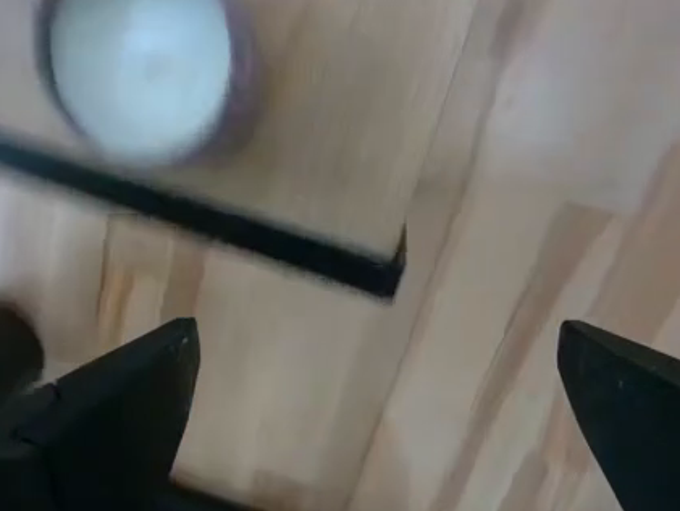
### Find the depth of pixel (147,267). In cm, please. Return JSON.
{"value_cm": 35.1}

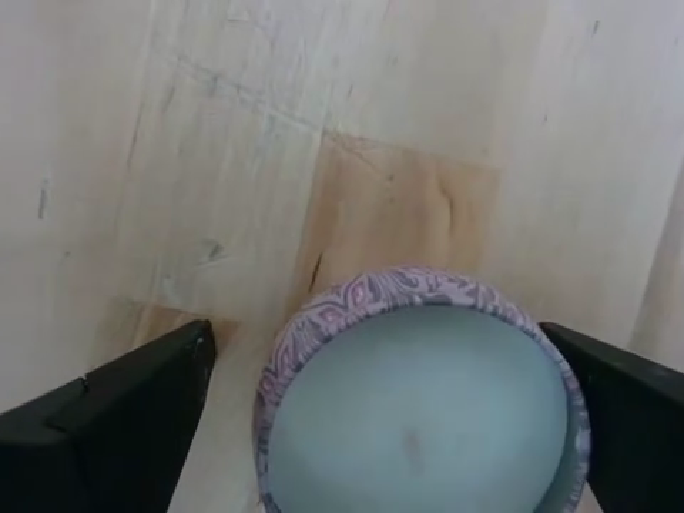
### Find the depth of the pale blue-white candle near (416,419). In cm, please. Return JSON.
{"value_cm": 8.4}

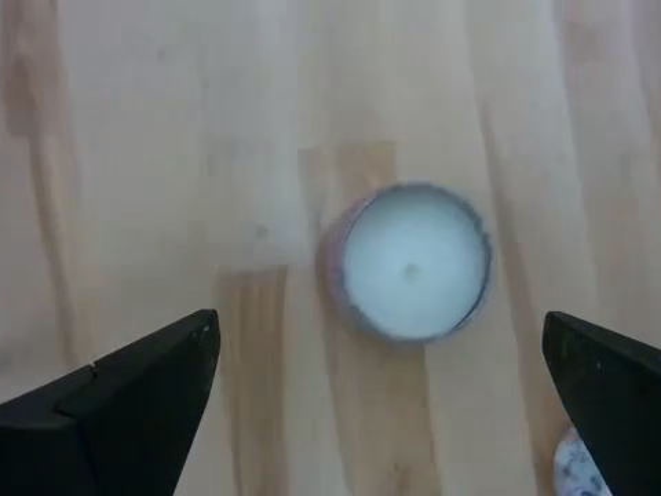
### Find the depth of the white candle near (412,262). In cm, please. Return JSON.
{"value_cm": 15.8}

